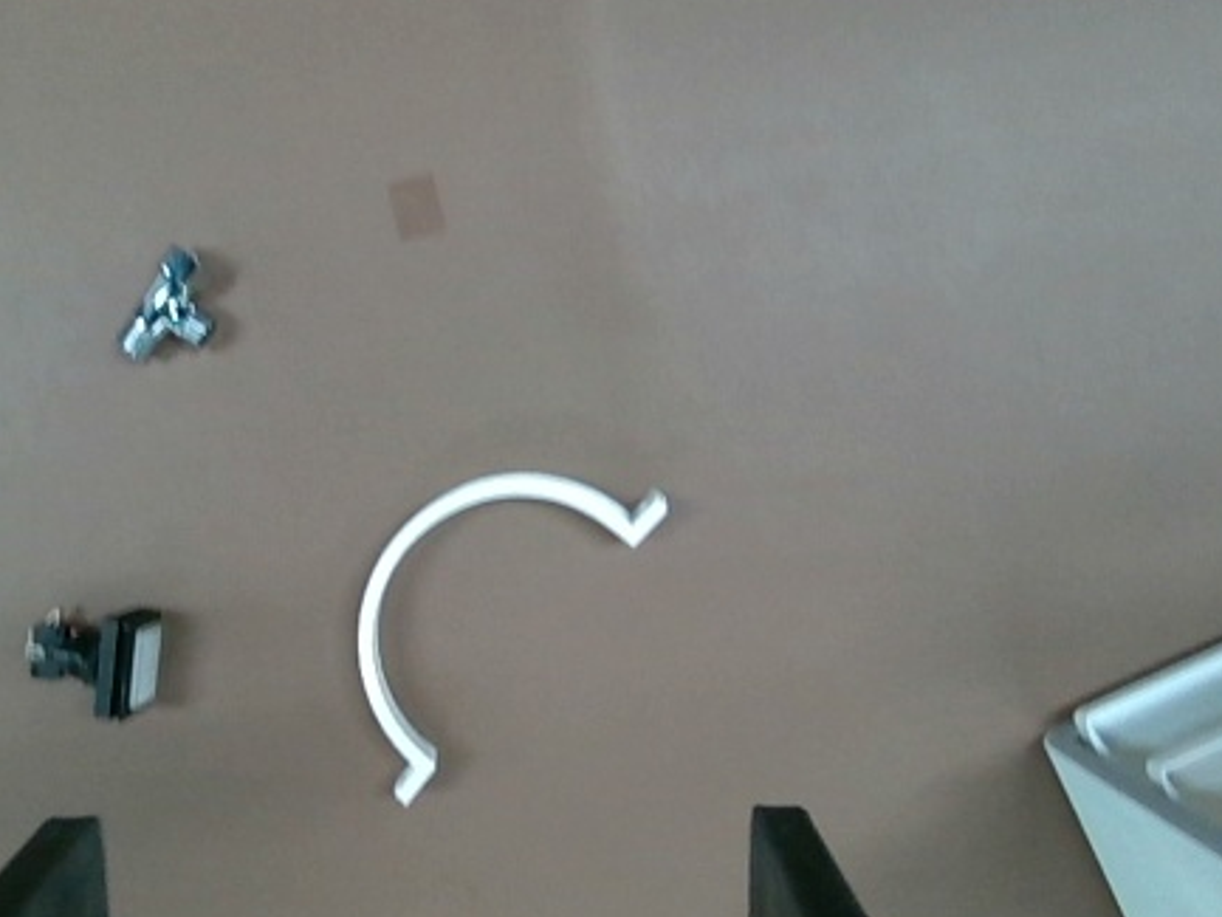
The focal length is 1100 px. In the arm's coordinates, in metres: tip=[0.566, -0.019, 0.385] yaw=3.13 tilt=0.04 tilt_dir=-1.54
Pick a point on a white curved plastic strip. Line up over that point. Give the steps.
White curved plastic strip: at (523, 486)
Going straight down, the gripper lands at: (485, 505)
Gap right in the picture ≈ 0.019 m
Gap up in the picture ≈ 0.010 m
Picture right, in the arm's axes = (cos(yaw), sin(yaw)) = (cos(3.13), sin(3.13)) = (-1.000, 0.012)
Picture up, in the arm's axes = (-sin(yaw), cos(yaw)) = (-0.012, -1.000)
Move = gap right · picture right + gap up · picture up = 0.019 · (-1.000, 0.012) + 0.010 · (-0.012, -1.000) = (-0.019, -0.010) m
Goal = tip + move = (0.566, -0.019) + (-0.019, -0.010) = (0.547, -0.029) m
Distance to move = √((-0.019)² + (-0.010)²) = 0.021 m
Lined up to begin with (within 0.02 m)? 0.021 ≥ 0.02, so no
